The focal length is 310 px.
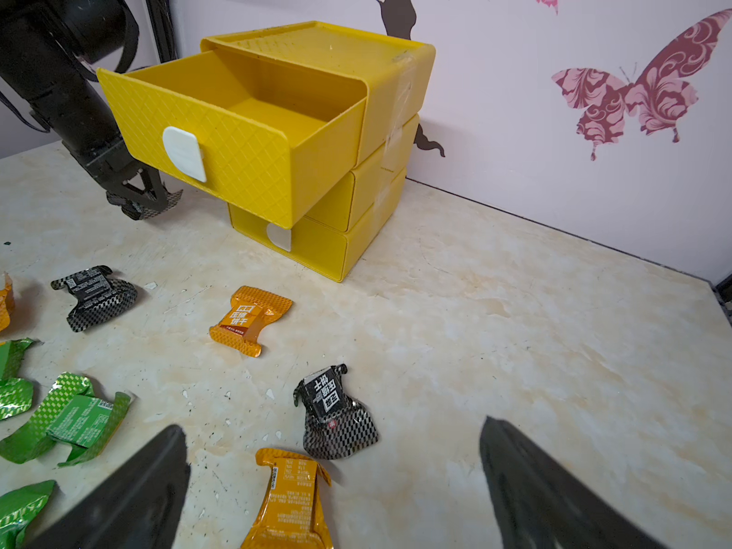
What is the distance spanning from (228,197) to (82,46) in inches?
8.56

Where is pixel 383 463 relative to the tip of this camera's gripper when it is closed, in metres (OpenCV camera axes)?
(0.022, 0.104, 0.177)

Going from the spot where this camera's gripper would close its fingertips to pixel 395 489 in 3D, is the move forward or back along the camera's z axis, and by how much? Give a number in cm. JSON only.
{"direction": "forward", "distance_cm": 16.5}

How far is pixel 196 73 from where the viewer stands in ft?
0.947

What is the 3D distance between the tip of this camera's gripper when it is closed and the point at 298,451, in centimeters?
20.1

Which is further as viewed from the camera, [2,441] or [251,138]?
[2,441]

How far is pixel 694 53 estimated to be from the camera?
17.47 inches

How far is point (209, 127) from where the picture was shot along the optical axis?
19.8 centimetres

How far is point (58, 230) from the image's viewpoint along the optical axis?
381mm

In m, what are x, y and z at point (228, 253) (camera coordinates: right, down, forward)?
(-0.190, -0.027, 0.406)

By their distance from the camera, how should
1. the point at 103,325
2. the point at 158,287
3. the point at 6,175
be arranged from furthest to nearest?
the point at 6,175
the point at 158,287
the point at 103,325

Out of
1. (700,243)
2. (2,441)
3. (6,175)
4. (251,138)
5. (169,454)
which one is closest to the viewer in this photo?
(169,454)

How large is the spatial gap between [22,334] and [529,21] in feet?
2.477

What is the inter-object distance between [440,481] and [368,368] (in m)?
0.109

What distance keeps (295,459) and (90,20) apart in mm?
413

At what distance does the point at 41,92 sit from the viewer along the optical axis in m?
0.251

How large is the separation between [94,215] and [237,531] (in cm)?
44.1

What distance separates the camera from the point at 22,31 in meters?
0.226

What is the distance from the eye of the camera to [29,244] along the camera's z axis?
0.357 meters

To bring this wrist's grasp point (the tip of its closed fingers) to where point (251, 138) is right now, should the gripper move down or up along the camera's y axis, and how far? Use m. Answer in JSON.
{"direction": "up", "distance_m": 0.128}

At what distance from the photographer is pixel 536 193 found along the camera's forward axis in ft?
1.974

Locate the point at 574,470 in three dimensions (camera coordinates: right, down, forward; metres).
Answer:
(0.184, 0.162, 0.301)

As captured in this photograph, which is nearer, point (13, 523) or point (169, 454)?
point (169, 454)

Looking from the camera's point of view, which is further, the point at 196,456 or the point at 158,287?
the point at 158,287

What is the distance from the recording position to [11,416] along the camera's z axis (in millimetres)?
236

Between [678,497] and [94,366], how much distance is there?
0.542m

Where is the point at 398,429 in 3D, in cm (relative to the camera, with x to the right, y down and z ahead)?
(2.8, 13.4, 29.5)
